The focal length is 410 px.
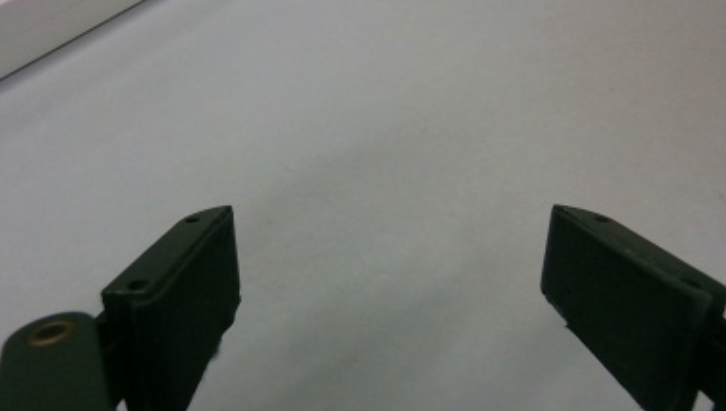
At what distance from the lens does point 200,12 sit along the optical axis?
0.212m

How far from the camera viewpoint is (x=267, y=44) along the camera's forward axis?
7.75 inches

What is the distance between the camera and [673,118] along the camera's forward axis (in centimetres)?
17.3

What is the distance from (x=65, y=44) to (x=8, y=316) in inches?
5.41

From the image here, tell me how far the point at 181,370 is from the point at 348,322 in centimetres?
6.7

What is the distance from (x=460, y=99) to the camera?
17.6 cm

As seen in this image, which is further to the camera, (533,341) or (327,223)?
(327,223)

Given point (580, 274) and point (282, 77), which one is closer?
point (580, 274)

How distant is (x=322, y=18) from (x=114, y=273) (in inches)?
5.88

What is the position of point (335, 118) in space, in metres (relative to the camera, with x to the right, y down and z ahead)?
(-0.012, -0.036, 0.172)

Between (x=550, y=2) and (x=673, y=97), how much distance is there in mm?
75

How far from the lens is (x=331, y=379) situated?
12.3 cm

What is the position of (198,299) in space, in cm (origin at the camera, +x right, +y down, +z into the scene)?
(-3.1, 1.8, 7.7)

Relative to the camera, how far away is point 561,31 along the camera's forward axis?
19.8 cm

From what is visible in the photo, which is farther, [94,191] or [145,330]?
[94,191]

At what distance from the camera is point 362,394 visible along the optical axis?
0.121 metres

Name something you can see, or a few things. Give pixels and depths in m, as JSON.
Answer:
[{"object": "strip", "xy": [42, 16], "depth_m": 0.185}]

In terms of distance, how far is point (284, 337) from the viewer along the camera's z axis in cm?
12.9
